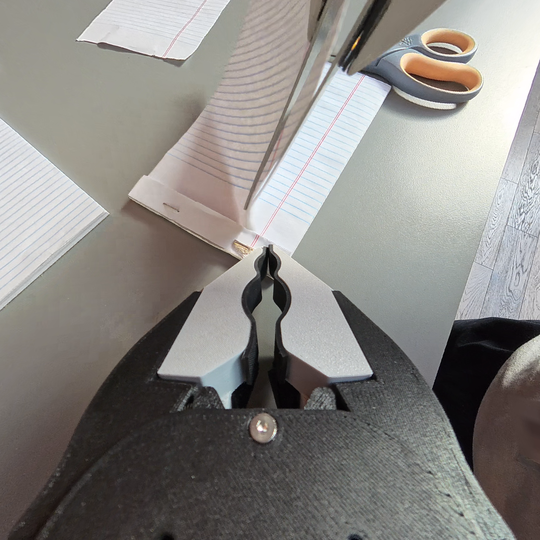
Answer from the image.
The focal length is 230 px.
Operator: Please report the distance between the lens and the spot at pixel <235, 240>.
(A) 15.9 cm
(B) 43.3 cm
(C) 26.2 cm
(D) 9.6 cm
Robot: A
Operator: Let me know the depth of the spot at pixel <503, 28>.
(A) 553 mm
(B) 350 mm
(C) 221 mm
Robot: C
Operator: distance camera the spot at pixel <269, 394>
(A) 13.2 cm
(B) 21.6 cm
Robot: A
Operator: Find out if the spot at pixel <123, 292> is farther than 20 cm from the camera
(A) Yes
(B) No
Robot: B
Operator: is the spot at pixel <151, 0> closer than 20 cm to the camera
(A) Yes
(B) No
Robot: B
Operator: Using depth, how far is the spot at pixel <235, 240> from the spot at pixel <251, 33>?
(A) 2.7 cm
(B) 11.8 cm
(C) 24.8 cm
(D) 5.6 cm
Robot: B
